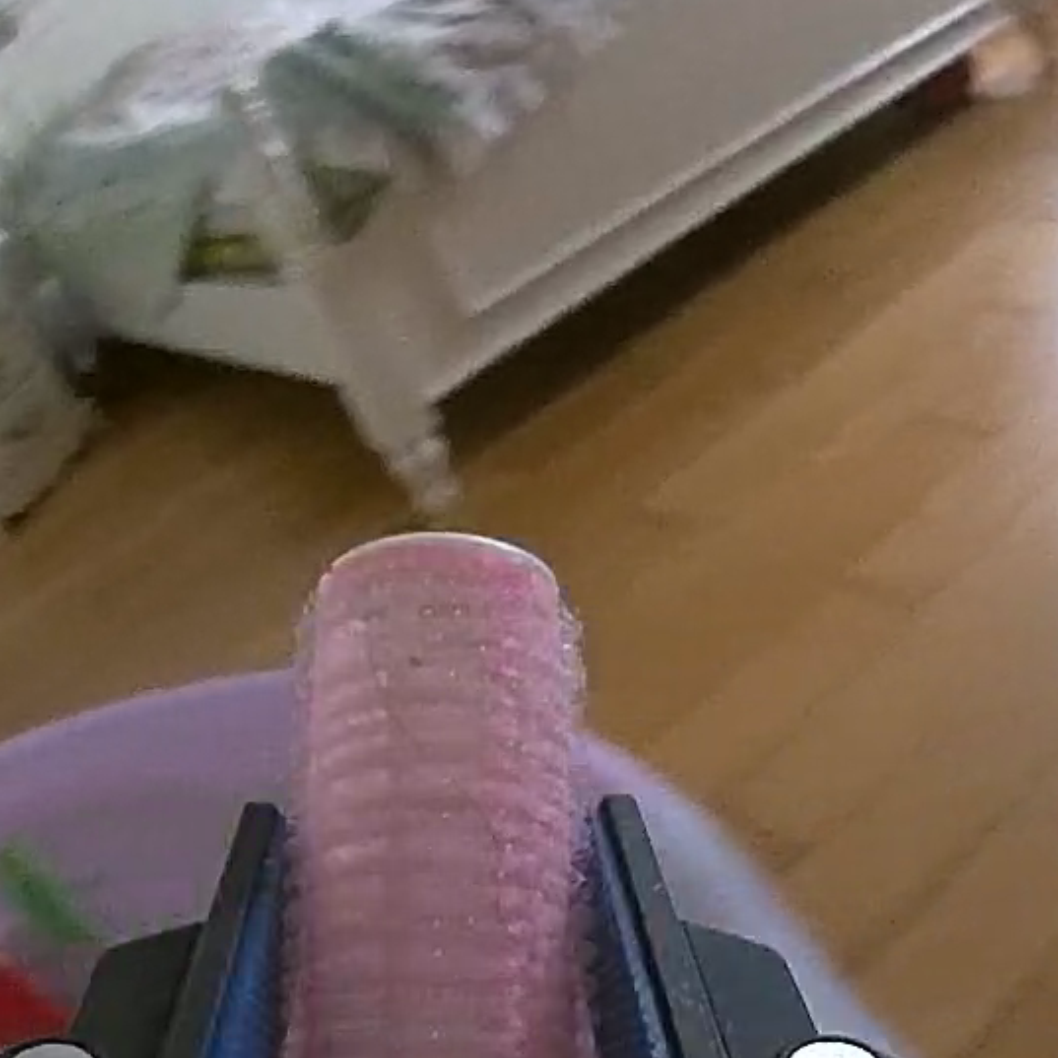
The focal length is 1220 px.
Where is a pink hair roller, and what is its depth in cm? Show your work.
Pixel: (440, 919)
Edge pixels: (291, 907), (581, 913)
Size in pixels = √((581 - 291)² + (913 - 907)²) = 290 px
Physical size ≈ 2.9 cm
Distance = focal length · physical size / size in pixels = 1220 · 2.9 / 290 = 12.2 cm
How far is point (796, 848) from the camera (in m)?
1.03
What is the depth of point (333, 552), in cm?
192.9
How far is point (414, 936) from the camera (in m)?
0.11
